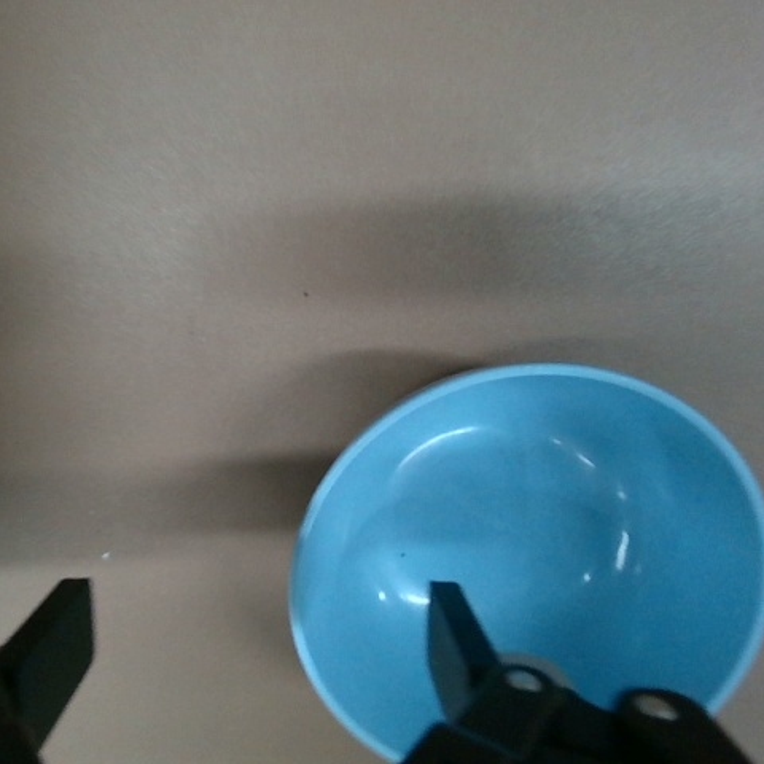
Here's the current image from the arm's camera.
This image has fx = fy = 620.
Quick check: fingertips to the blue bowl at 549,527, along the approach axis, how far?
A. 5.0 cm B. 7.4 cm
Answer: A
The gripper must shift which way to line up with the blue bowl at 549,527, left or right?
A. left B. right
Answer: B
